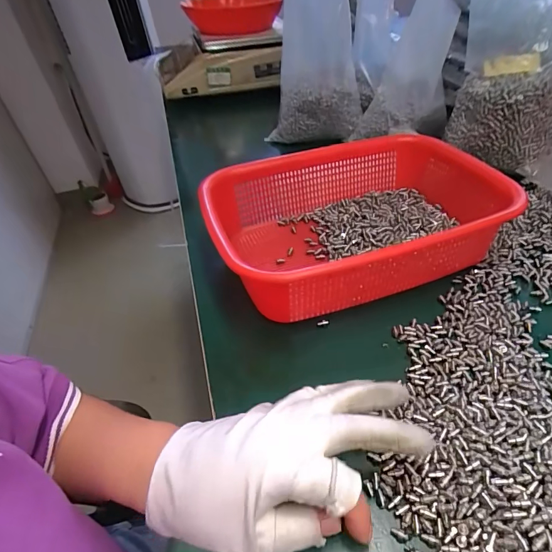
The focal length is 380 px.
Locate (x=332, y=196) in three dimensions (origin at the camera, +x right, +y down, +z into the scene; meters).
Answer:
(0.074, -0.100, 0.490)

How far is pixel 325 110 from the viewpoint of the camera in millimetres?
630

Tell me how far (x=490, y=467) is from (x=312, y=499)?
116 millimetres

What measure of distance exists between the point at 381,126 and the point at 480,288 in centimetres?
36.0

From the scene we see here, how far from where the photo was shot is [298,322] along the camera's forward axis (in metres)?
0.343

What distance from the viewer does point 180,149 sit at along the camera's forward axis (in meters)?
1.032

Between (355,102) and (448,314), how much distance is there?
471 millimetres

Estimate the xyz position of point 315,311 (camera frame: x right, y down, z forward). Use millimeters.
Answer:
(37, 32, 337)

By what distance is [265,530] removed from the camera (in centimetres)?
18.8

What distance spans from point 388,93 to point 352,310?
0.401 m

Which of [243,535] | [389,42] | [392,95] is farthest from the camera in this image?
[389,42]

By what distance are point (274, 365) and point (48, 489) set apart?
0.556 feet

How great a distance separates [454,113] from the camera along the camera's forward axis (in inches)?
20.64

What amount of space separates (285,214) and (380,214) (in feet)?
0.383

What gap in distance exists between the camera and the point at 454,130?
0.521 m

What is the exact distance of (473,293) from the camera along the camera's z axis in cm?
34.3

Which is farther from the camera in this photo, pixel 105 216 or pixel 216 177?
pixel 105 216

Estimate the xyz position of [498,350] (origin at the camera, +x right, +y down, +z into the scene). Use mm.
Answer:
(178, 60, 285)

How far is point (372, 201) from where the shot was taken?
474 millimetres

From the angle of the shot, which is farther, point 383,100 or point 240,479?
point 383,100

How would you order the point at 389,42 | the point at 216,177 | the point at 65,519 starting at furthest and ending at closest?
the point at 389,42 → the point at 216,177 → the point at 65,519

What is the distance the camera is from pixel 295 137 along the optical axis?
693mm

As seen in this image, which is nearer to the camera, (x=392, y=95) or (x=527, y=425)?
(x=527, y=425)
